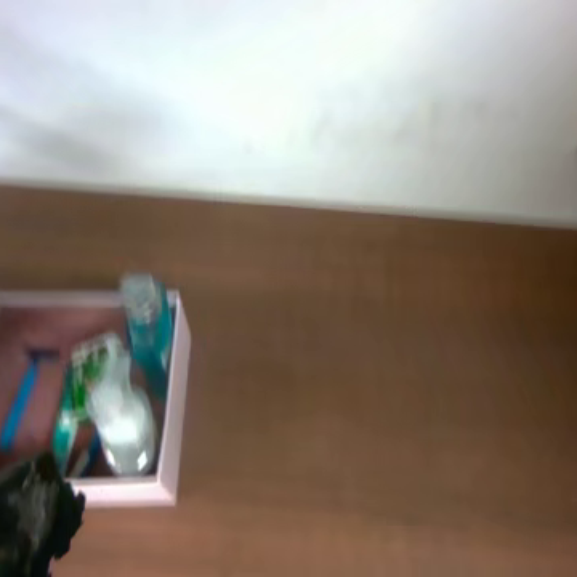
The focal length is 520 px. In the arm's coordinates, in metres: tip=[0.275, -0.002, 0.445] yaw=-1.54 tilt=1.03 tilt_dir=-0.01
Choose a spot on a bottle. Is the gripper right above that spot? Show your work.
Bottle: pixel (146, 305)
Where the gripper would land: below the picture
Error right in the picture: about -0.125 m
Error up in the picture: about 0.217 m
Picture right, in the arm's axes = (cos(yaw), sin(yaw)) = (cos(-1.54), sin(-1.54)) = (0.031, -1.000)
Picture up, in the arm's axes = (-sin(yaw), cos(yaw)) = (1.000, 0.031)
Move = error right * picture right + error up * picture up = -0.125 * (0.031, -1.000) + 0.217 * (1.000, 0.031) = (0.213, 0.132) m
Target = tip + move = (0.275, -0.002) + (0.213, 0.132) = (0.488, 0.130) m
Length of the move = sqrt(0.213^2 + 0.132^2) = 0.251 m
Lined up (within 0.02 m)? 0.251 >= 0.02, so no
